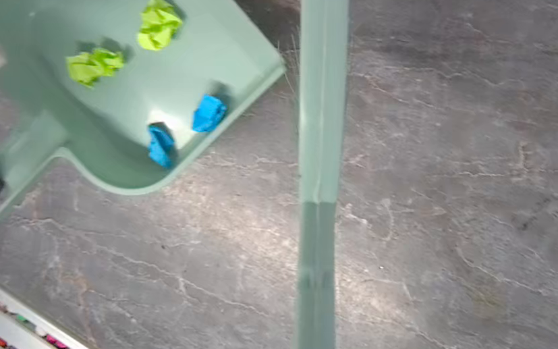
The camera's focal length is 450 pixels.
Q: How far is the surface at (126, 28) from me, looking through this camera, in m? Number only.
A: 0.285
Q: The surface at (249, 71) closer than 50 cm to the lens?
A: Yes
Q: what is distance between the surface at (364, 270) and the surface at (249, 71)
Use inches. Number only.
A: 5.7
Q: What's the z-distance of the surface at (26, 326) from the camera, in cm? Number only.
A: 40.7
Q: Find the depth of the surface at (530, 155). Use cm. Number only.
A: 26.2
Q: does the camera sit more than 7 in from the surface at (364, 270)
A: Yes
